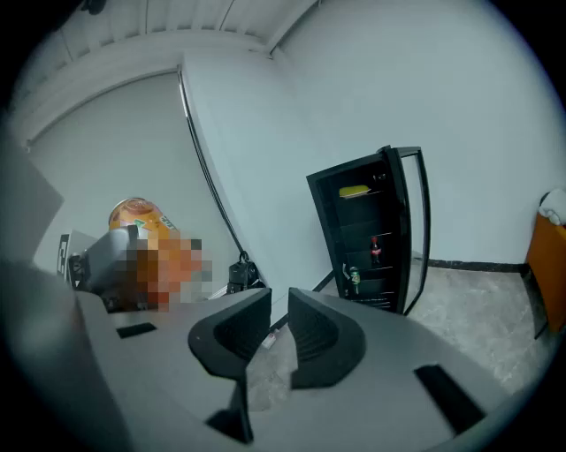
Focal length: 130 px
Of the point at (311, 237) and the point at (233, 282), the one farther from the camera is the point at (311, 237).
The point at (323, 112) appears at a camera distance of 103.7 centimetres.
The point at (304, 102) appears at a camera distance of 109.1 centimetres.
